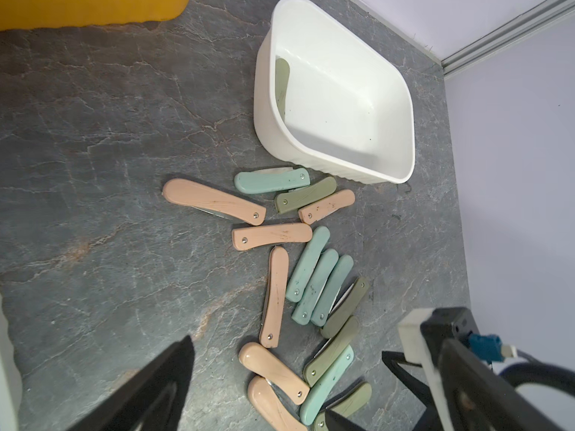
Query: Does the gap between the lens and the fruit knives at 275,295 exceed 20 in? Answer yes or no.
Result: no
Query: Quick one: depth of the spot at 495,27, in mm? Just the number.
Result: 541
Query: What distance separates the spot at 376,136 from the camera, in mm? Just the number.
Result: 407
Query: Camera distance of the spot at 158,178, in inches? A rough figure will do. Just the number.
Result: 9
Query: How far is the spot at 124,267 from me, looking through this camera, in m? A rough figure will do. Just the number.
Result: 0.22
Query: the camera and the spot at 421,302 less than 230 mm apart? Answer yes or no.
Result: no
